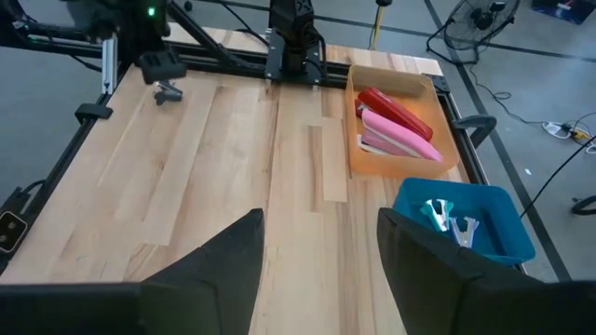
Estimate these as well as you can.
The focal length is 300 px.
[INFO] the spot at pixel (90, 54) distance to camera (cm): 66.3
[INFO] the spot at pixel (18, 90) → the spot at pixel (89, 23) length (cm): 193.2
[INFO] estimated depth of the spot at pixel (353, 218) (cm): 50.7
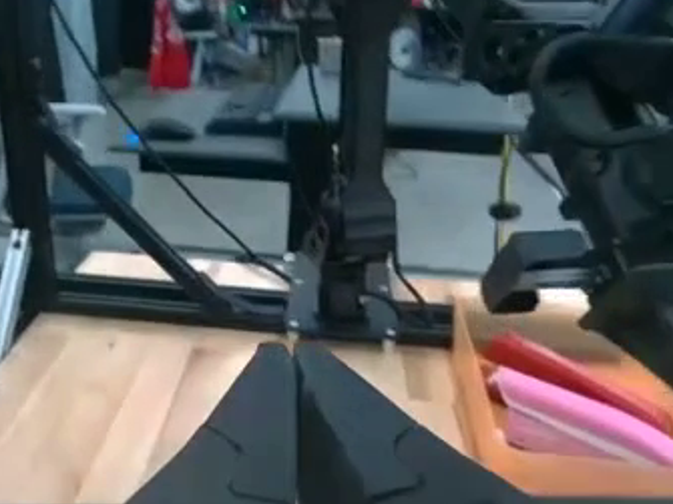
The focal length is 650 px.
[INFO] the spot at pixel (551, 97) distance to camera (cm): 39.1
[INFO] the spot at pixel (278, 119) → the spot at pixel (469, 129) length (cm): 34.4
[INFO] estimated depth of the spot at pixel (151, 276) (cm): 83.7
